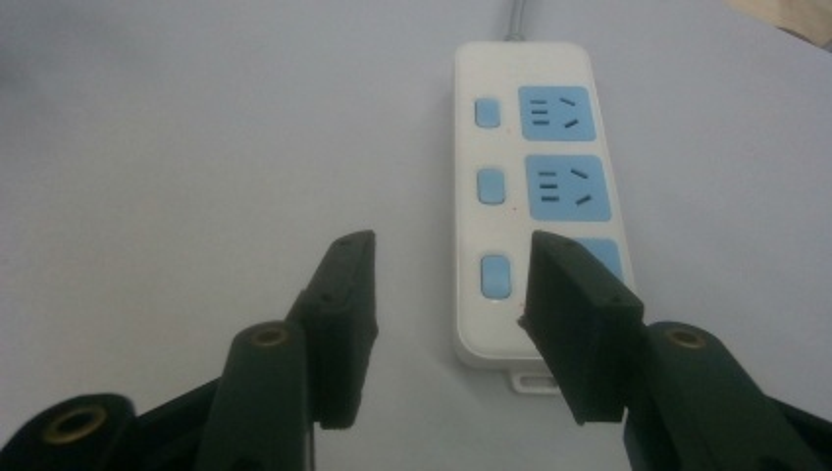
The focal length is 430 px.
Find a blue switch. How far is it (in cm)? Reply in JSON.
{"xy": [495, 267], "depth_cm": 17.2}
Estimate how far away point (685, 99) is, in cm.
24.5
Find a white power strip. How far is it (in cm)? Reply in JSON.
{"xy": [536, 183], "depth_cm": 18.9}
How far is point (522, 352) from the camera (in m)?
0.16
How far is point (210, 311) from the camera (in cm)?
19.8
